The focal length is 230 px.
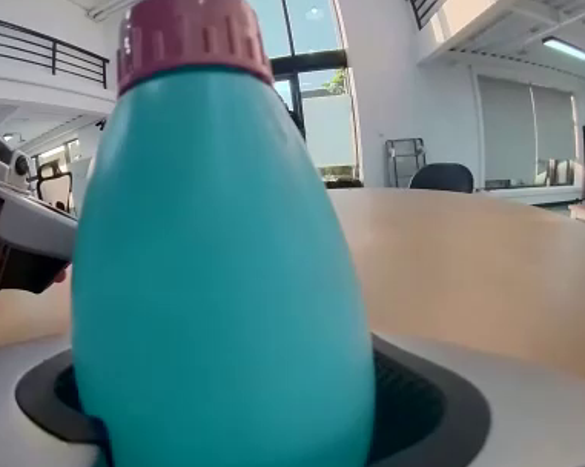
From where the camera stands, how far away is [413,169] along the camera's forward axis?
3556 millimetres

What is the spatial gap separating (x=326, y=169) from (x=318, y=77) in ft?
5.19

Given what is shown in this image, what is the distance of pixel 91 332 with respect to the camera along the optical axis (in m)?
0.10

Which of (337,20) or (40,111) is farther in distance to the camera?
(337,20)

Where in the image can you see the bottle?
(221, 288)

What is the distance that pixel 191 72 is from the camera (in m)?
0.11

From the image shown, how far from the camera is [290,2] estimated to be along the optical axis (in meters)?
3.03

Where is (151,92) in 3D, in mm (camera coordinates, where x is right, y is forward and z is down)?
(-80, 105, -83)

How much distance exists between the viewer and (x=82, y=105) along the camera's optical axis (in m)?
2.54

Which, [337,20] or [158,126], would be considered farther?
[337,20]

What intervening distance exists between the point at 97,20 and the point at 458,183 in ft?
20.77

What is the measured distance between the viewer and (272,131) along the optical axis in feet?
0.40

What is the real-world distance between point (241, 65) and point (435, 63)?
466.9 cm

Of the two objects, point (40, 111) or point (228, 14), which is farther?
point (40, 111)

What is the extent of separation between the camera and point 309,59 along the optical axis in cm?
332.8

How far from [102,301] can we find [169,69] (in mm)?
148

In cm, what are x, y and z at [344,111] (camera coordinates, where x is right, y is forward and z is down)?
(93.7, 364.2, -202.6)

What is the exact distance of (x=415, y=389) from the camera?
15.4 cm
